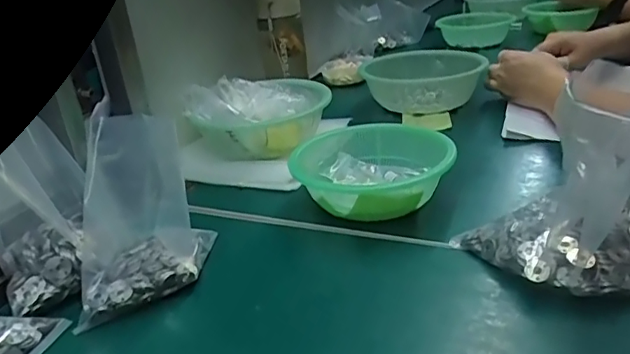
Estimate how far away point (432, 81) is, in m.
0.81
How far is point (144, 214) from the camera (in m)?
0.46
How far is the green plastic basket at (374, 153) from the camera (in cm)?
54.4
